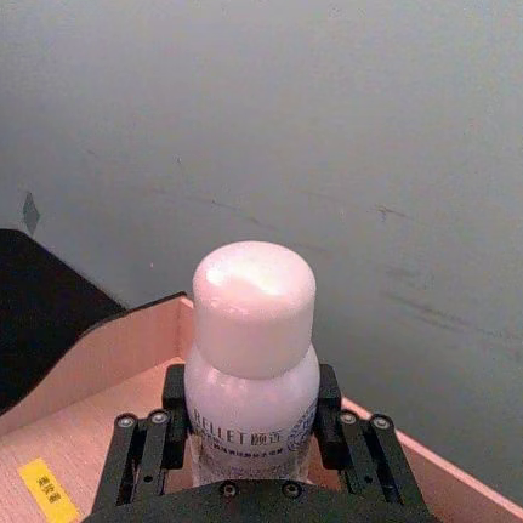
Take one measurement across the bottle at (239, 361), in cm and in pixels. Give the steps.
Real size: about 3.8 cm
Endpoints: (186, 364), (317, 359)
Size in the image = sqrt((317 - 186)^2 + (364 - 359)^2) = 131 px
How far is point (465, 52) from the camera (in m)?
0.268
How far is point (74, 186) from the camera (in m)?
0.656
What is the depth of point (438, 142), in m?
0.291
